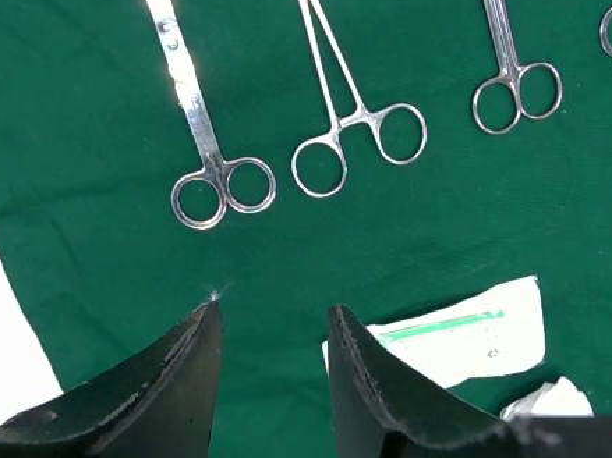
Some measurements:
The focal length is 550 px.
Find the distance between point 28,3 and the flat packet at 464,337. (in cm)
27.7

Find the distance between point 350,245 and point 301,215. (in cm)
3.1

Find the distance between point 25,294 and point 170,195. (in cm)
8.9

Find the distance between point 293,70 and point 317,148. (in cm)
3.9

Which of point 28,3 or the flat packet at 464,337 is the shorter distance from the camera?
point 28,3

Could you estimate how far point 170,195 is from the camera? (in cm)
27.2

